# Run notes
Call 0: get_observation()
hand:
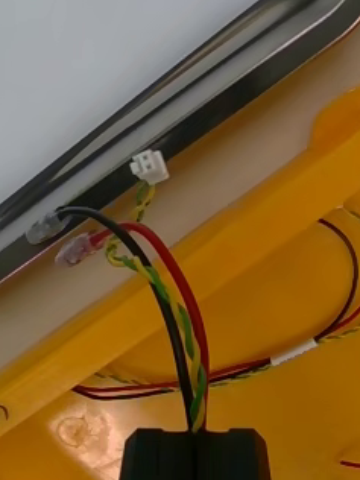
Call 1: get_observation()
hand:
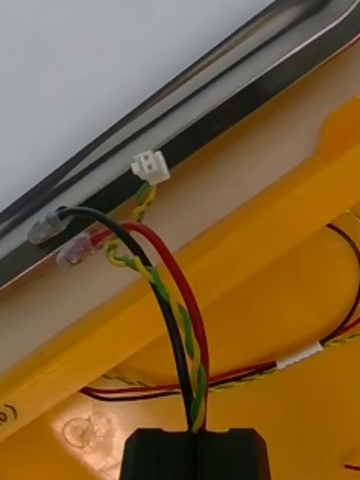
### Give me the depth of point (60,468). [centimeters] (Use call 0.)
33.5 centimeters

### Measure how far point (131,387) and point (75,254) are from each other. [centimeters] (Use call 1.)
9.2 centimeters

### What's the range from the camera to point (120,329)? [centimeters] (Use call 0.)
21.3 centimeters

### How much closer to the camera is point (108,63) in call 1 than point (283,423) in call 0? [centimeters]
7.4 centimeters

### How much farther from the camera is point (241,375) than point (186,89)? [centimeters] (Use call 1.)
6.4 centimeters

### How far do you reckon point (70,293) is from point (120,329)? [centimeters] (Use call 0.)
8.3 centimeters

